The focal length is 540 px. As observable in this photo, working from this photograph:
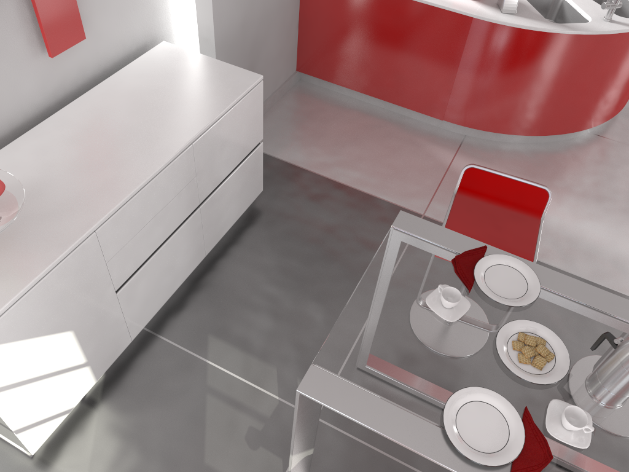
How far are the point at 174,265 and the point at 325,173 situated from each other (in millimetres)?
1335

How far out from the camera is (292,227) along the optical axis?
10.6ft

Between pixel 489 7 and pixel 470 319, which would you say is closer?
pixel 470 319

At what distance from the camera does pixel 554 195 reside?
361 cm

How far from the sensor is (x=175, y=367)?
2579mm

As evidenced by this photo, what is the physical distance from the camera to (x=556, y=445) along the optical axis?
4.66ft

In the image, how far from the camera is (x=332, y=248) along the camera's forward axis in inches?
124

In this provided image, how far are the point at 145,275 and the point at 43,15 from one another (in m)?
1.14

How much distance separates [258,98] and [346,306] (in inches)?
58.3

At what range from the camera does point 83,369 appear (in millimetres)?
2273

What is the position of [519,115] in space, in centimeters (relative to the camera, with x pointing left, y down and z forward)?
(-141, -83, 375)

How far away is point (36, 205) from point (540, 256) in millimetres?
2669

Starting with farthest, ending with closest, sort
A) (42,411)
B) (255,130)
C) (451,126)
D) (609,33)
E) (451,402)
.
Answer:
(451,126), (609,33), (255,130), (42,411), (451,402)

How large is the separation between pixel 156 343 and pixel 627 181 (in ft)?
10.7

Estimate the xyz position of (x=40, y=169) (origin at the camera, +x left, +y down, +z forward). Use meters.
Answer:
(1.08, -0.26, 2.15)

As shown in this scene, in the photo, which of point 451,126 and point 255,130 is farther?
point 451,126

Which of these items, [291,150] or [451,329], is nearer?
[451,329]

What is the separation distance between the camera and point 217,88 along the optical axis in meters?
2.62

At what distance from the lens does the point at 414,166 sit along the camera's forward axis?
3.71 metres

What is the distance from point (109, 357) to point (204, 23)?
72.6 inches

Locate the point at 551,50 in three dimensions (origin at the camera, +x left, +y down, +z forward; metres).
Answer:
(-1.47, -1.15, 3.38)

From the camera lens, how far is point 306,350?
269 centimetres

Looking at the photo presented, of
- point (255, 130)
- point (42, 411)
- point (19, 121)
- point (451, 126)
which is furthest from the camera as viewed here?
point (451, 126)
